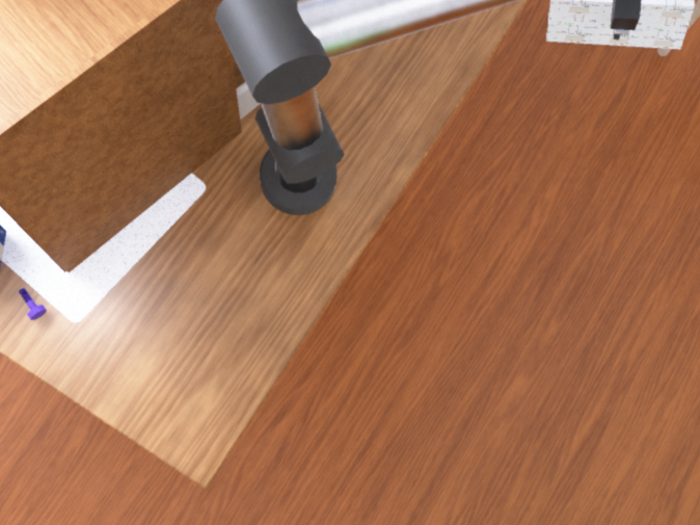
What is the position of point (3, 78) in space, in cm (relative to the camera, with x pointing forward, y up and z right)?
(85.9, 17.8, -33.6)

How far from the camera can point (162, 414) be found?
1.20 meters

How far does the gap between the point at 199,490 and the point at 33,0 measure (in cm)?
137.4

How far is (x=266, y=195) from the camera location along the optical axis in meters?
1.27

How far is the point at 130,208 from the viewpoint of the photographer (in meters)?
1.22

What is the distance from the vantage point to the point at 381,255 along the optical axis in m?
2.19

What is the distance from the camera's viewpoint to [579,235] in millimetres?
2236

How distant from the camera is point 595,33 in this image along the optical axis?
1267 mm

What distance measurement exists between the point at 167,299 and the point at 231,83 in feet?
1.03

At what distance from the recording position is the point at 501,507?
2.05 meters

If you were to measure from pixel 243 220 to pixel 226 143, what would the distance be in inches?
4.75

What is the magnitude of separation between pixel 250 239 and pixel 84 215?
0.24 m

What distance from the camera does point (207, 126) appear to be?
47.12 inches

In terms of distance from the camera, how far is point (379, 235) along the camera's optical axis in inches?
86.63

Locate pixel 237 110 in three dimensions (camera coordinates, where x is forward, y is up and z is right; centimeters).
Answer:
(123.3, 21.2, -15.7)

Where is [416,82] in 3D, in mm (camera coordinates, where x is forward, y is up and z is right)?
(1352, 277, 103)

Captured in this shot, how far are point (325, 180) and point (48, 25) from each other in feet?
1.58
